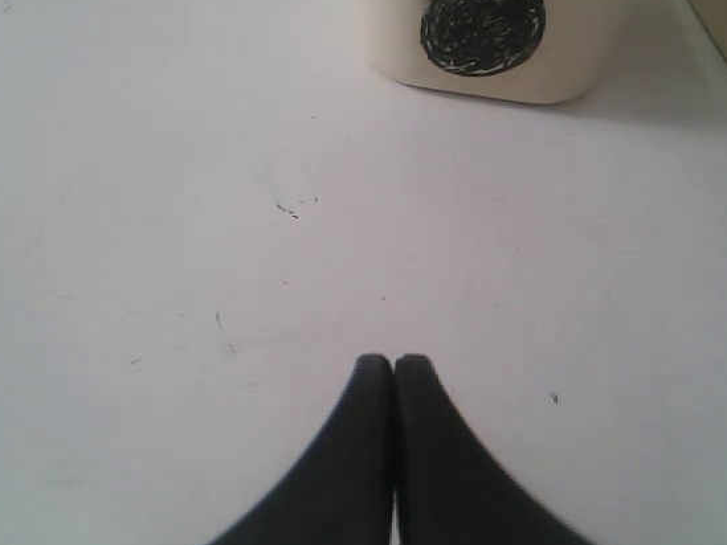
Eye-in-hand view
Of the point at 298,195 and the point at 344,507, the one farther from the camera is the point at 298,195.
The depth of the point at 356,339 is 9.1 in.
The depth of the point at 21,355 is 8.9 in.
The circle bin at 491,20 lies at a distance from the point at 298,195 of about 4.2 in.
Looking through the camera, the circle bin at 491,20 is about 10.2 in away.
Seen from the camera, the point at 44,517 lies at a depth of 7.7 in.
